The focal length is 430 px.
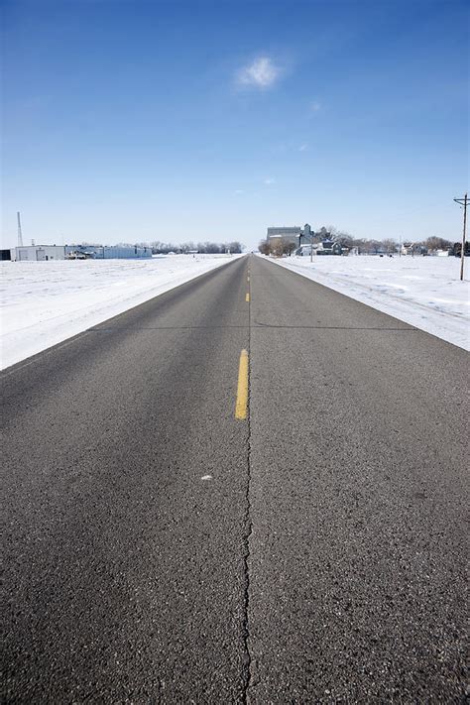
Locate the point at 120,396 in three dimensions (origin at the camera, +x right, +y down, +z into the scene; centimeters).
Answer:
(-139, 53, 521)

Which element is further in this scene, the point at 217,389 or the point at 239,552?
the point at 217,389

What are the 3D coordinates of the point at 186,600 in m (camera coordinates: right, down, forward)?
(-0.24, 1.21, 2.10)

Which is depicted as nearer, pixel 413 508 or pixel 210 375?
pixel 413 508

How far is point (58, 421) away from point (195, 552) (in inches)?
105

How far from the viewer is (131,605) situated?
207cm

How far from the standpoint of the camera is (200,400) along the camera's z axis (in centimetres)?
499

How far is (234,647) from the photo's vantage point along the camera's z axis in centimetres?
184

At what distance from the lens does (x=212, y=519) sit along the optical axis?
276cm

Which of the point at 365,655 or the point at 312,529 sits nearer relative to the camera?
the point at 365,655

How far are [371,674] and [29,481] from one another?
266 centimetres

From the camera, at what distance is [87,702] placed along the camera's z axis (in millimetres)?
1635

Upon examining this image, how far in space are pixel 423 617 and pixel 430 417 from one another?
2758 millimetres

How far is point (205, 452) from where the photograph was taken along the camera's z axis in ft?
12.1

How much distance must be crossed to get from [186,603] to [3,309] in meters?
13.1

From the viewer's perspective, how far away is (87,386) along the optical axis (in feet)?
18.6

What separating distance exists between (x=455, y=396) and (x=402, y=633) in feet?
12.5

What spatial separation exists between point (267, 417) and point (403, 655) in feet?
8.96

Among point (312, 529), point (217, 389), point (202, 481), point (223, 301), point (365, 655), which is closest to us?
point (365, 655)

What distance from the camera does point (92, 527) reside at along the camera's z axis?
2701 mm

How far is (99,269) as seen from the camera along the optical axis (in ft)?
157

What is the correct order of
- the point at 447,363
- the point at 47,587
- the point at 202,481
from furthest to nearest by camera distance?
1. the point at 447,363
2. the point at 202,481
3. the point at 47,587

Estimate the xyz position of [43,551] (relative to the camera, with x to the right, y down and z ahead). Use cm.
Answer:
(-112, 116, 249)
